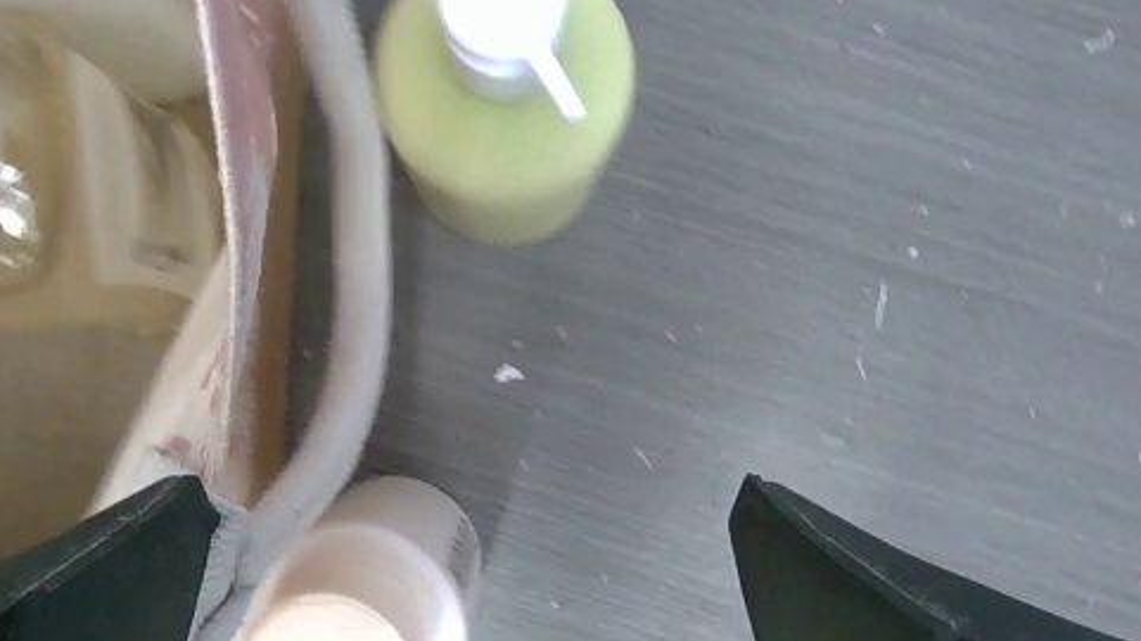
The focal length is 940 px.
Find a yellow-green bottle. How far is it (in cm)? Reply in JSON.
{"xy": [506, 58], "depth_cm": 21.9}
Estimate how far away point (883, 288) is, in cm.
37.7
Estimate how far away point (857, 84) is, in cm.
37.6
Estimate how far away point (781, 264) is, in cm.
37.9
